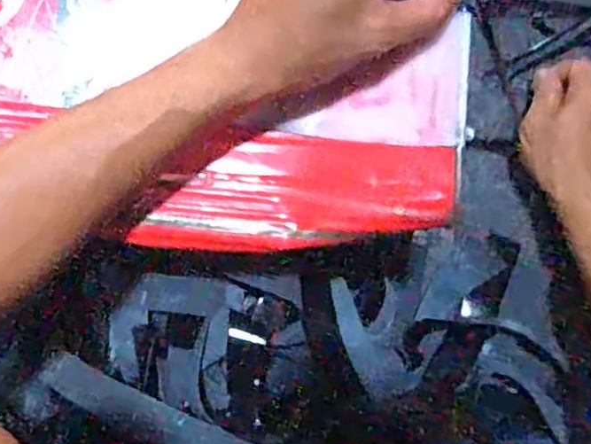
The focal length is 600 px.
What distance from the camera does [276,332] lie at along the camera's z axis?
1.524 feet

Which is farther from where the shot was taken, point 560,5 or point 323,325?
point 560,5

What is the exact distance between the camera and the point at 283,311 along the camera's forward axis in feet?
1.540

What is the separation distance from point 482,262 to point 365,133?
248 mm

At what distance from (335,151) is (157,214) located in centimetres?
10.9

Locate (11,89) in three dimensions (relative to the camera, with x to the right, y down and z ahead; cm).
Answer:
(-16.7, -7.7, 33.0)

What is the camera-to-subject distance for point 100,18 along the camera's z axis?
1.123 feet

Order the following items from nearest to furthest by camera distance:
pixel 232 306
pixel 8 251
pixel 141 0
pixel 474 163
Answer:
pixel 8 251
pixel 141 0
pixel 232 306
pixel 474 163

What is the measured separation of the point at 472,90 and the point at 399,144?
0.872 ft

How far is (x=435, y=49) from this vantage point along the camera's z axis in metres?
0.334

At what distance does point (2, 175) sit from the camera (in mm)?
271

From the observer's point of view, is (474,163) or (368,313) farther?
(474,163)

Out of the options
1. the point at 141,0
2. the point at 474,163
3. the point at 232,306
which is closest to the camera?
the point at 141,0

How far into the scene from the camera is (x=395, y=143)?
0.336m

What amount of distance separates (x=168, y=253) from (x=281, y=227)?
0.435 ft

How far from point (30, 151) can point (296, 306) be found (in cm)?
25.2

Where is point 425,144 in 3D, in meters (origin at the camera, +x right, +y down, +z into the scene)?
(0.068, -0.042, 0.331)

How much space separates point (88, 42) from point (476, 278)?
37.1 cm

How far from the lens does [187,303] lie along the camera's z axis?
451 mm

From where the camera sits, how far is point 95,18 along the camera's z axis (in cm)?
34.2

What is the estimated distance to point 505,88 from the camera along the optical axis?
0.562 m

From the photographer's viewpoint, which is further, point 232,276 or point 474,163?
point 474,163

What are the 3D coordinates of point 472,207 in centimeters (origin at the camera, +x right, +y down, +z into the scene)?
(15.3, -1.5, 55.8)
